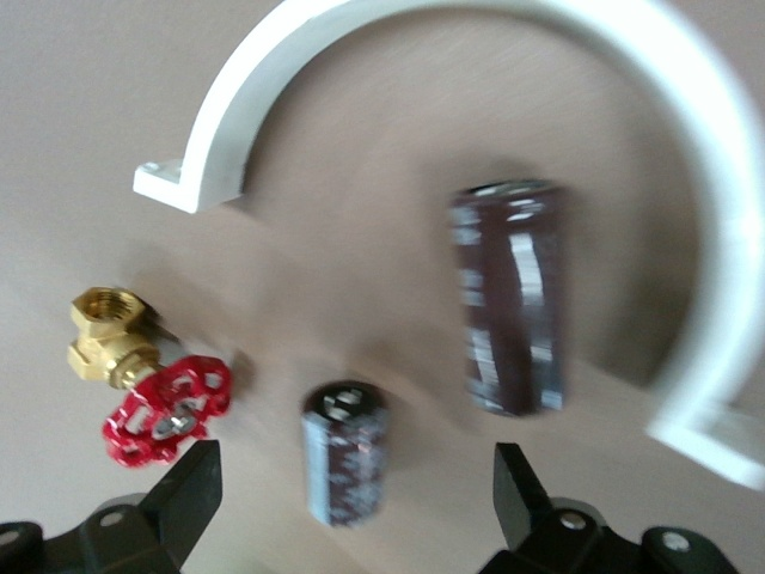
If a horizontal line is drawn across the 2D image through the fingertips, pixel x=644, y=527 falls below it.
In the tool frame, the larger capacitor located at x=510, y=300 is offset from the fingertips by 4.3 cm to the right, 6.4 cm up and 3.9 cm back.
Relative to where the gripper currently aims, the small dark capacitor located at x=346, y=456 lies 0.3 cm to the left and 0.6 cm up.
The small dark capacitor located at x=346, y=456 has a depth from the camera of 15.9 cm.
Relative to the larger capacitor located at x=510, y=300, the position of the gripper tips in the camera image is lower.
